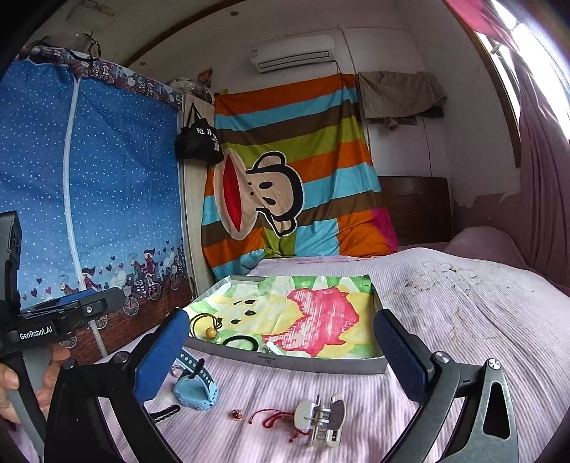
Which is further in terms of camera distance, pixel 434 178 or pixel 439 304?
pixel 434 178

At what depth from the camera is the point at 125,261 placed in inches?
31.16

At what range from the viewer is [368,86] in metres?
1.329

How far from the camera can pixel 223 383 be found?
0.245m

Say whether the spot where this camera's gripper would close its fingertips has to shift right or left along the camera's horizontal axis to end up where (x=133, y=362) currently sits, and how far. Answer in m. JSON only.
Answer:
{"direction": "left", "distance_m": 0.055}

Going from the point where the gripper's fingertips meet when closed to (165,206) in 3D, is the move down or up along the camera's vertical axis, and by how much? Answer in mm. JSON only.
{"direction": "up", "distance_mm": 270}

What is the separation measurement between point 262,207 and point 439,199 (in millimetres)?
1389

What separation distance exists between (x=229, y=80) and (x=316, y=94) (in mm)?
987

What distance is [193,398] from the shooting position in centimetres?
20.4

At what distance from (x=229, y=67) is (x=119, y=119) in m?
1.713

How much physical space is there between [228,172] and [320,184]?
67.4 centimetres

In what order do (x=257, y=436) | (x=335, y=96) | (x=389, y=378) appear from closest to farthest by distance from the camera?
(x=257, y=436), (x=389, y=378), (x=335, y=96)

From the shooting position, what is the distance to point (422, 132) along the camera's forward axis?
1.350 meters

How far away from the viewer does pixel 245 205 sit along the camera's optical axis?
1.467m

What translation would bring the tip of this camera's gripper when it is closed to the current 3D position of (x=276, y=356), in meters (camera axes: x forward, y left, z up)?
(0.131, 0.008, -0.104)

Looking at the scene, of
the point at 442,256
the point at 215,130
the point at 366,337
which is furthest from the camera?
the point at 215,130

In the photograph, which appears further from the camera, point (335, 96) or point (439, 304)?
point (335, 96)

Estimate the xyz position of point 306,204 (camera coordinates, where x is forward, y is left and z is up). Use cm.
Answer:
(152.0, -17.7, 30.8)

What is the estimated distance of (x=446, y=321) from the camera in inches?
10.78

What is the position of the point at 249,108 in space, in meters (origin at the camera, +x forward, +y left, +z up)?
(1.556, 0.270, 1.179)

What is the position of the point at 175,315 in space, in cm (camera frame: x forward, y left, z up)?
(9.3, 5.1, -3.2)

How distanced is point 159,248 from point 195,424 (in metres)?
1.009

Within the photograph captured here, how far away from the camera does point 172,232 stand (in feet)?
3.669

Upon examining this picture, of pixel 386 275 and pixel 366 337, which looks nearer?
pixel 366 337

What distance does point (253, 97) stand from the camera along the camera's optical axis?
153.8 centimetres

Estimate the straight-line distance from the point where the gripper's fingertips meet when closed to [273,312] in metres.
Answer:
0.307

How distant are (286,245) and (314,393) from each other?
1.192 m
